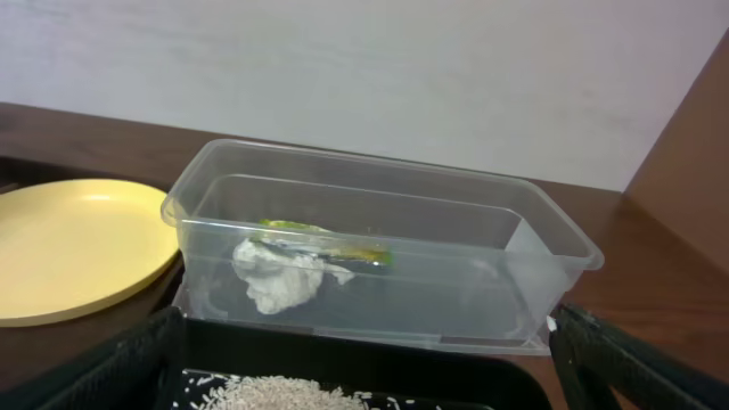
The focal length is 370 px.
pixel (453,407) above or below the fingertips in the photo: below
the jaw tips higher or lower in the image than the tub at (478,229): lower
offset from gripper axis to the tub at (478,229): right 125 millimeters and down 120 millimeters
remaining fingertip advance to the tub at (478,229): 280 millimeters
